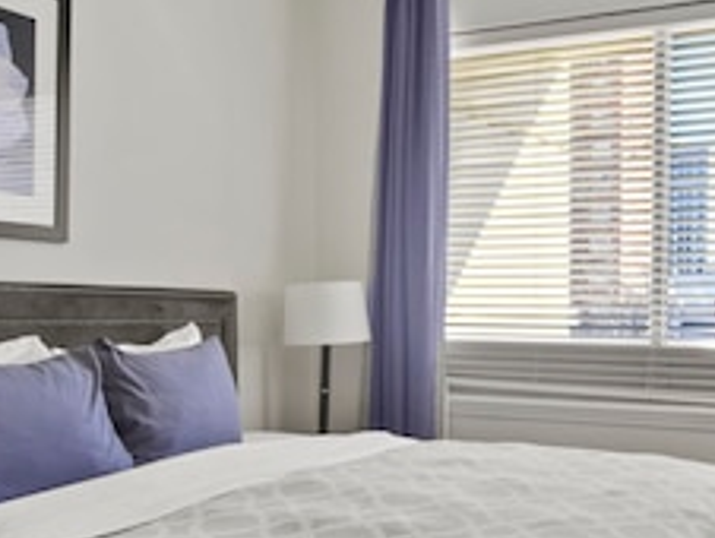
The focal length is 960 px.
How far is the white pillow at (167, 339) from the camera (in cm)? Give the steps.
Opposite edges: (117, 349), (198, 324)
True size: about 29.9 cm
Apparent size = sqrt((198 - 117)^2 + (349 - 324)^2) = 85 px
Distance from the camera = focal length * true size / apparent size = 960 * 29.9 / 85 = 337.7 cm
